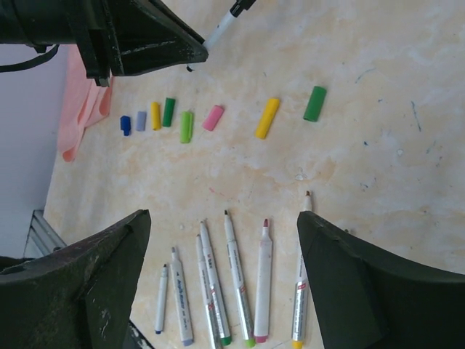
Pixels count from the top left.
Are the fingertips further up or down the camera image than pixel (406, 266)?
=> up
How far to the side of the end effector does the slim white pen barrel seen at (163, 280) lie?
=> 3.3 inches to the left
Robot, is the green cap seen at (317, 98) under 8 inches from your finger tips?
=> yep
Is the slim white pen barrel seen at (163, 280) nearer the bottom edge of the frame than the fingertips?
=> yep
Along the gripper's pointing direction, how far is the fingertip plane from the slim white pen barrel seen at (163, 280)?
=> around 2.0 inches
